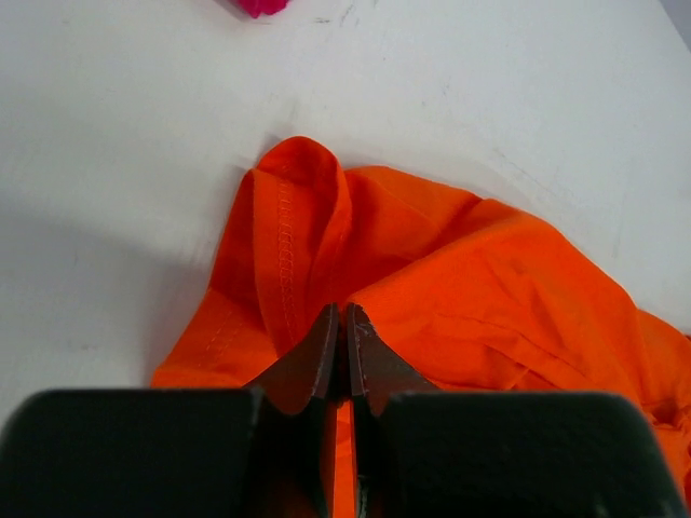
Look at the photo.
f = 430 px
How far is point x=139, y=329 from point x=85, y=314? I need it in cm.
2.0 centimetres
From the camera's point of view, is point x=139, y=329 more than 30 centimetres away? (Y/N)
N
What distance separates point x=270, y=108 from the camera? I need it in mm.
198 millimetres
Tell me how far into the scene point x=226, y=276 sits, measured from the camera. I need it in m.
0.186 metres
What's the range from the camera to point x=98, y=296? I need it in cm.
16.1 centimetres
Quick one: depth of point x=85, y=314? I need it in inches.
6.3 inches
